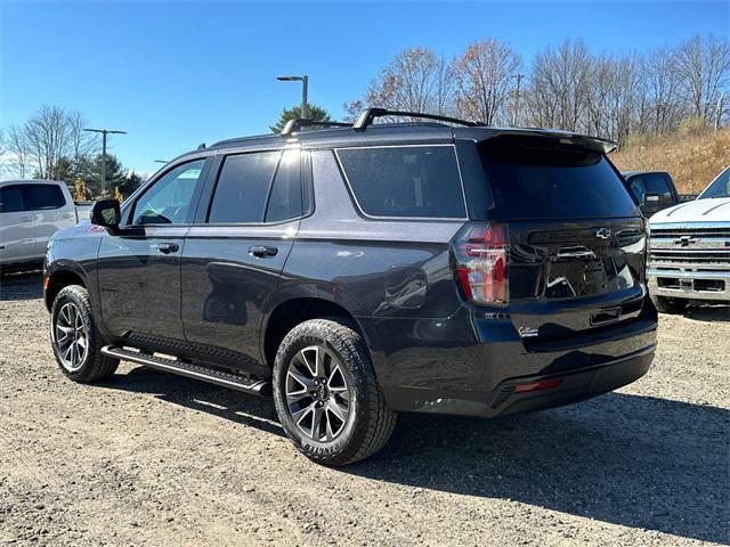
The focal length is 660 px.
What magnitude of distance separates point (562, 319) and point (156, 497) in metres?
2.31

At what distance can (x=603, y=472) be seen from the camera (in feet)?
12.4

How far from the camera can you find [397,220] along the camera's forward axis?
3582mm

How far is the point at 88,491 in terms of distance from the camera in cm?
352

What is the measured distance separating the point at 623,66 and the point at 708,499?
4604 cm

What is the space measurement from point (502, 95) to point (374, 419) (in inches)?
1356

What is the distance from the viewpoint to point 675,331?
778cm

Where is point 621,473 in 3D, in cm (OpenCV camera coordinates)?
(146, 114, 376)

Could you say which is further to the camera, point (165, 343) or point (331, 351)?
point (165, 343)

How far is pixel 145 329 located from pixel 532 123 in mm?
39086

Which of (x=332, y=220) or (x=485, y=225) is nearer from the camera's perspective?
(x=485, y=225)

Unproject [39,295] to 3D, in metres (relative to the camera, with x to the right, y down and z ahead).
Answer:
(-5.76, 0.39, 11.68)

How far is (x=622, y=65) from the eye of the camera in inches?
1735

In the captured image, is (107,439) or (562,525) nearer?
(562,525)

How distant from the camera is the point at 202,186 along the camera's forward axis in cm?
479

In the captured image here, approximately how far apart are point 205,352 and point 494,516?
229 centimetres

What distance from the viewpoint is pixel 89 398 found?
527 cm

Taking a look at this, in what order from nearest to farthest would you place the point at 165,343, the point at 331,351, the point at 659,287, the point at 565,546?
the point at 565,546 < the point at 331,351 < the point at 165,343 < the point at 659,287

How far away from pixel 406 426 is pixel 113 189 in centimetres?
5924

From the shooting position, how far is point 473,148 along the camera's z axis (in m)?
3.44

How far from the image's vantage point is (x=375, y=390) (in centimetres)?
360

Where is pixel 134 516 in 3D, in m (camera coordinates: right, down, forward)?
(-1.13, 1.19, 3.23)

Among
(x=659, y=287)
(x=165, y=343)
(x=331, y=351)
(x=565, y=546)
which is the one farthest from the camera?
(x=659, y=287)
